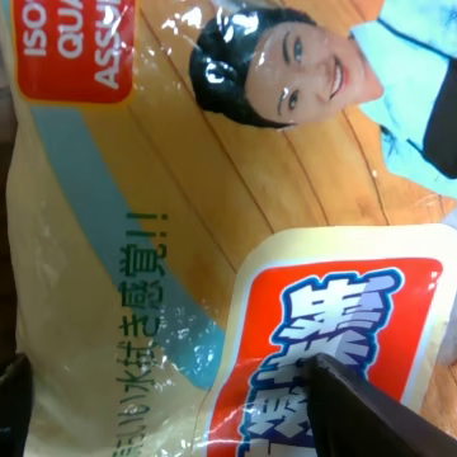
What movement along the gripper's own three axes takes its tips to the bag located at (255, 230) (inches)?
Answer: right by 0.6, up by 1.6, back by 0.2
